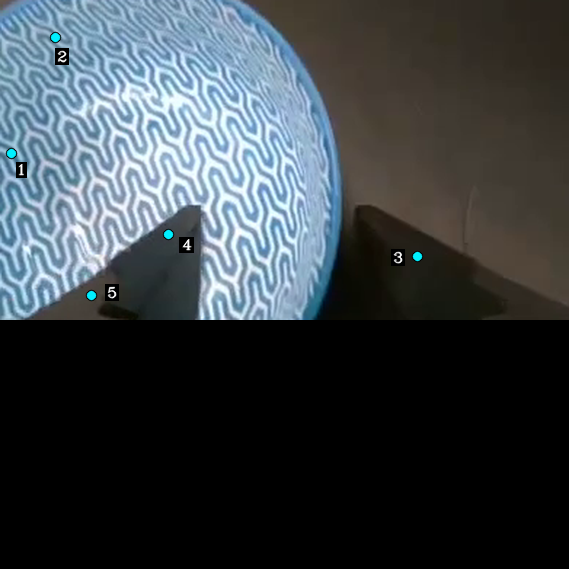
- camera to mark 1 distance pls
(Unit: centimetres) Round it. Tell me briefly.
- Its depth is about 12 cm.
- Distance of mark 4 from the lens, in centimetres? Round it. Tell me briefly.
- Around 8 cm.
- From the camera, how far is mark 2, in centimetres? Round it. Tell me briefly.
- Somewhere near 12 cm.
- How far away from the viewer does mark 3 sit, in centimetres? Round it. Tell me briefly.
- I'd estimate 8 cm.
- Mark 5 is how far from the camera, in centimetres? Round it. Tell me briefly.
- Its depth is about 6 cm.
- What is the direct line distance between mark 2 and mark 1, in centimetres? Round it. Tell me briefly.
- My estimate is 3 cm.
